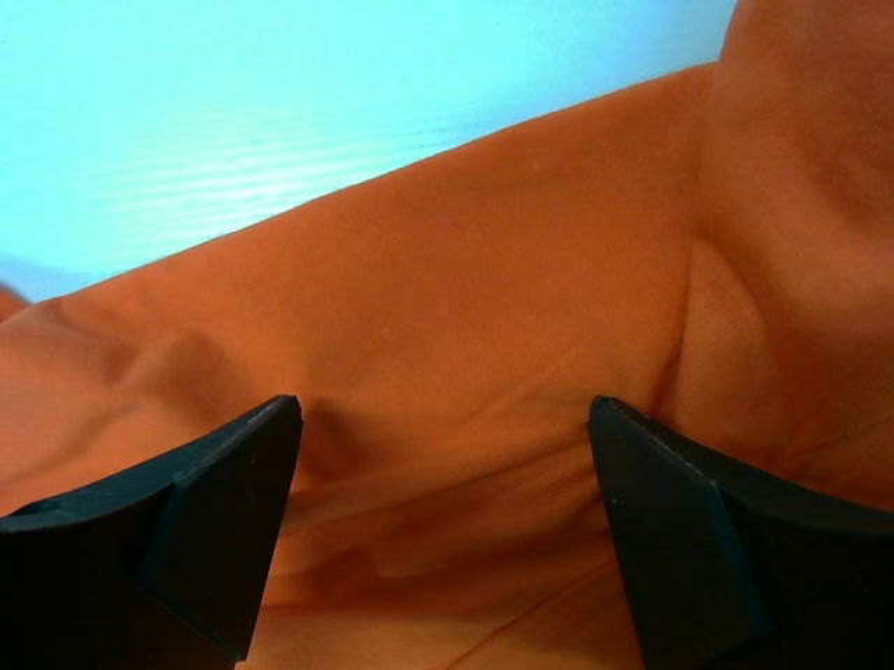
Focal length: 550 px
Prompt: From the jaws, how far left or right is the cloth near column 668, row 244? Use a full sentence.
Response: With respect to the gripper tips, the lateral displacement of the cloth near column 668, row 244 is 5.5 cm to the right.

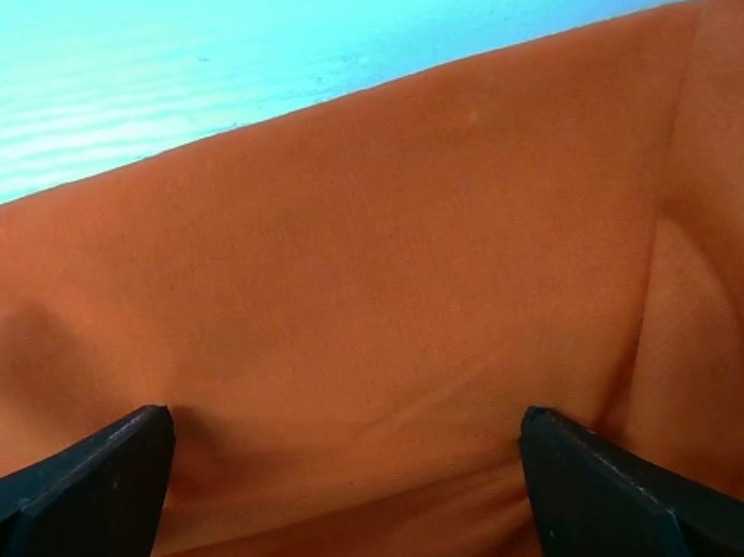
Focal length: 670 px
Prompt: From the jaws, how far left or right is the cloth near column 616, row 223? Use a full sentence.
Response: With respect to the gripper tips, the lateral displacement of the cloth is 5.6 cm to the right.

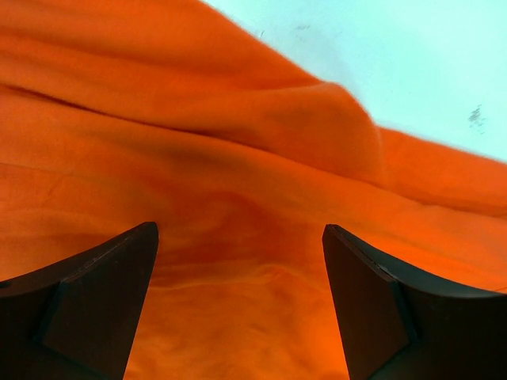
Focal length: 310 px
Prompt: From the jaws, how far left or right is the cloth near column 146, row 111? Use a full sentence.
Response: With respect to the gripper tips, the lateral displacement of the cloth is 4.2 cm to the left.

